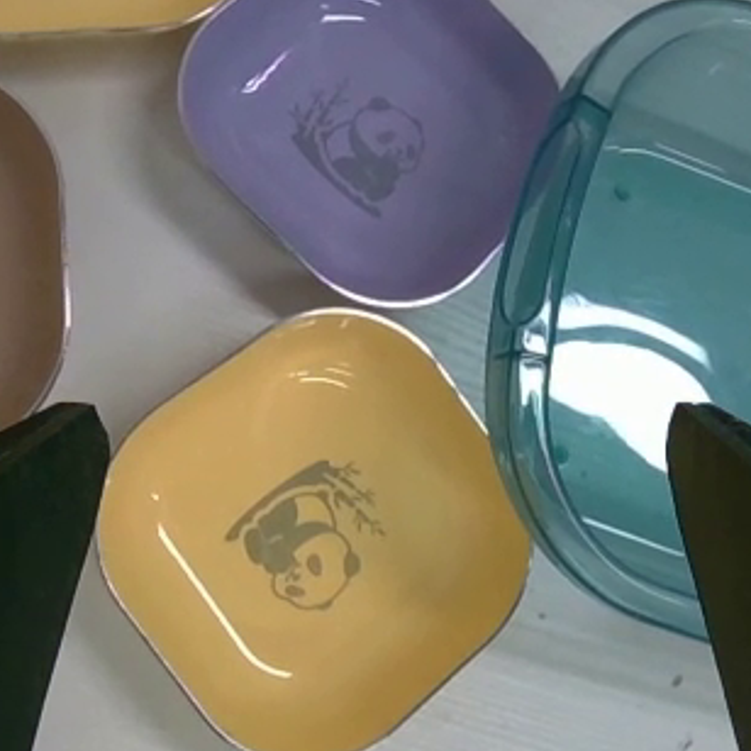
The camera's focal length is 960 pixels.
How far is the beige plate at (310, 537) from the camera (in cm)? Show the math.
True size ~ 14.3 cm
Opposite edges: (200, 380), (433, 690)
Size in pixels = sqrt((433 - 200)**2 + (690 - 380)**2) = 388 px
Depth = focal length * true size / size in pixels = 960 * 14.3 / 388 = 35.4 cm
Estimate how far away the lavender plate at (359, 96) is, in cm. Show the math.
True size ~ 13.7 cm
Opposite edges: (265, 224), (489, 0)
Size in pixels = sqrt((489 - 265)**2 + (224 - 0)**2) = 317 px
Depth = focal length * true size / size in pixels = 960 * 13.7 / 317 = 41.5 cm
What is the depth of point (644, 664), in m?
0.408
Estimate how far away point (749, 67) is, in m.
0.415
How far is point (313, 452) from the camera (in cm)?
38.0
